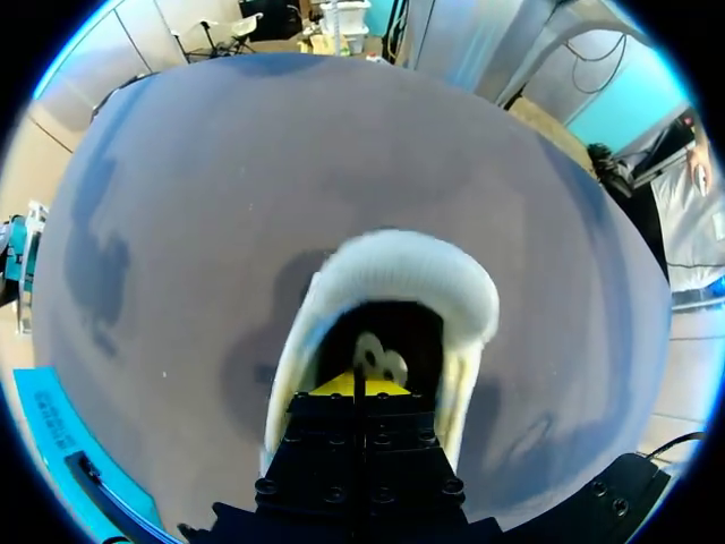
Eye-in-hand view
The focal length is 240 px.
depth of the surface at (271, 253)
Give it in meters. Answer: 0.16 meters.
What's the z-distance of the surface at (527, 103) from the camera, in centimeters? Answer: 120 centimeters.
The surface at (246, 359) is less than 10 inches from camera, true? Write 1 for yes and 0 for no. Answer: 1
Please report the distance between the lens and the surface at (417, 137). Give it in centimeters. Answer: 19 centimeters.
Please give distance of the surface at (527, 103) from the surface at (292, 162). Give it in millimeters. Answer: 2194 millimeters.
